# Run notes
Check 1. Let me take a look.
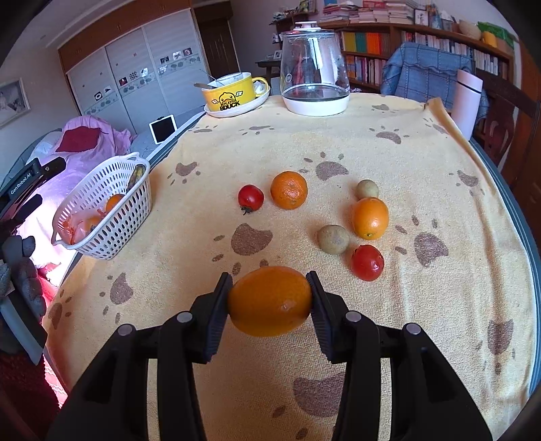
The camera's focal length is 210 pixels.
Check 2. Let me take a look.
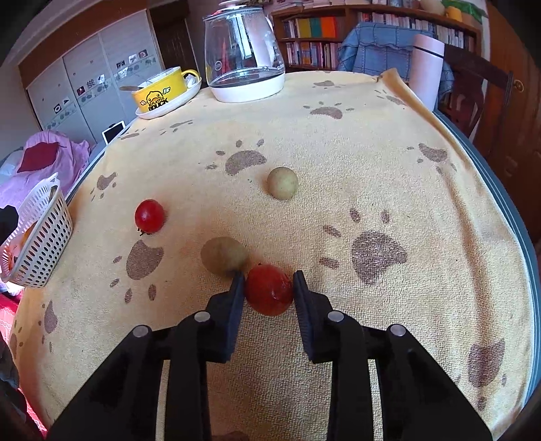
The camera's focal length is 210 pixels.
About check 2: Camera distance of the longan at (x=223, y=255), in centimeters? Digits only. 12.6
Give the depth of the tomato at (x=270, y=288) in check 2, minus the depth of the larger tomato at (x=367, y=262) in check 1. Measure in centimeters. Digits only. -4.1
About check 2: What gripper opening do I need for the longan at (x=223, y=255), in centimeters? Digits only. 3.0
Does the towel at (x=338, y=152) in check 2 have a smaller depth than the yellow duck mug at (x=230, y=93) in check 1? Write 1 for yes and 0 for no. 1
